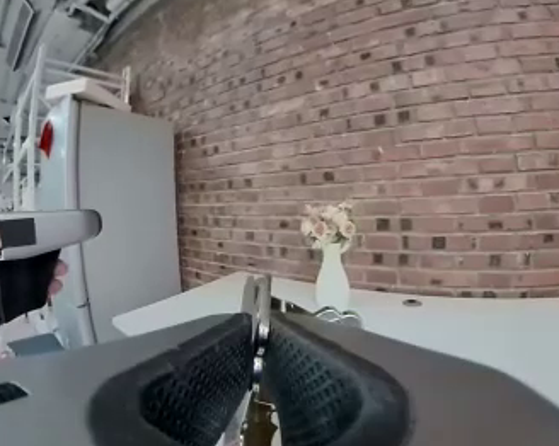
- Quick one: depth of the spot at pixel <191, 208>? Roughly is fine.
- 1.34m
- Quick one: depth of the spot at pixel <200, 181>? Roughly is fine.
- 1.28m
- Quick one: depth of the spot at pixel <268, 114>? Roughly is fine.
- 1.04m
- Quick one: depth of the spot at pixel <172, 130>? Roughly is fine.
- 1.24m
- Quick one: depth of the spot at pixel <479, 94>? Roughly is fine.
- 0.65m
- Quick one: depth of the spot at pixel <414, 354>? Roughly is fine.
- 0.07m
